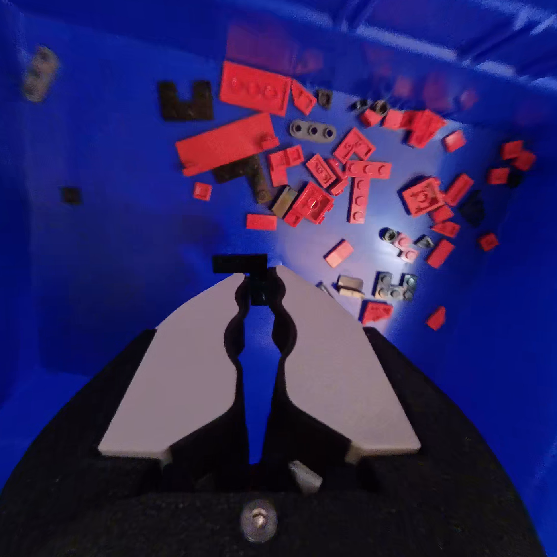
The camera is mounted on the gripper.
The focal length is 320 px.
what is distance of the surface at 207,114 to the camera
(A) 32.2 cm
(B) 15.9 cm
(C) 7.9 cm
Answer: B
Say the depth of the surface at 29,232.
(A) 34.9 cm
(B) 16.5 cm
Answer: B
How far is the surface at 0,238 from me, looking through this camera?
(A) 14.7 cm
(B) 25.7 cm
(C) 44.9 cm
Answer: A
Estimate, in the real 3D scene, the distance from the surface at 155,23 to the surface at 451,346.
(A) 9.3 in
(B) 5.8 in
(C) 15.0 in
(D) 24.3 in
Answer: A
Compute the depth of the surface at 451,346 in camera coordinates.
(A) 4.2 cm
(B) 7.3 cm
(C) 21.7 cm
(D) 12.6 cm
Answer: C
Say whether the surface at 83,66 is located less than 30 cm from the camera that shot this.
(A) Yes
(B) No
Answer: A
